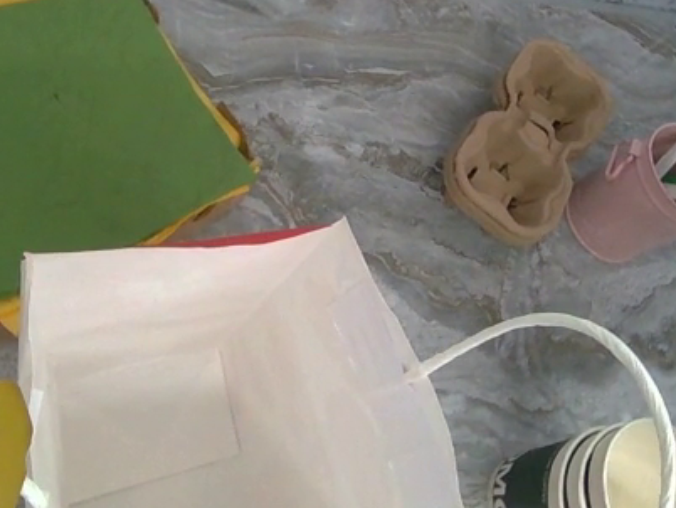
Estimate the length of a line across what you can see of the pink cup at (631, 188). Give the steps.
Actual span ≈ 9.7 cm
Edge pixels: (616, 147), (655, 248)
Span in pixels = √((655 − 616)² + (248 − 147)²) = 108 px
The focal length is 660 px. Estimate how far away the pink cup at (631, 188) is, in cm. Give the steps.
Depth = focal length × actual span ÷ span in pixels = 660 × 9.7 ÷ 108 = 59.3 cm
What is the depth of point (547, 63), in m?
0.639
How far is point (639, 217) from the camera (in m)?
0.570
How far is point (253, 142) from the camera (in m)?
0.549
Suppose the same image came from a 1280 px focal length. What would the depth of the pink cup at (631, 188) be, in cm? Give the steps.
Depth = focal length × actual span ÷ span in pixels = 1280 × 9.7 ÷ 108 = 115.0 cm
